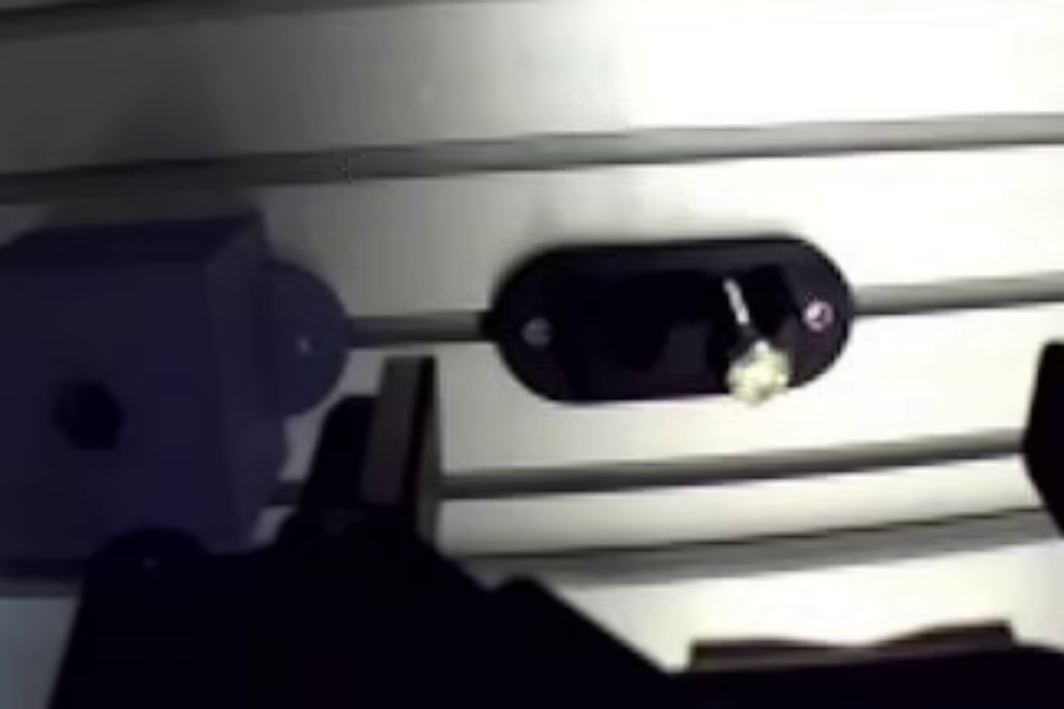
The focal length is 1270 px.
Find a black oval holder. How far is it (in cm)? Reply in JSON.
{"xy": [671, 320], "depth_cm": 35.0}
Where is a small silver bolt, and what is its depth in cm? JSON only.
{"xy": [753, 372], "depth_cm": 32.1}
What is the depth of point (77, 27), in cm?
35.8
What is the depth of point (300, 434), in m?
0.375
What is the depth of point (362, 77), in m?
0.357
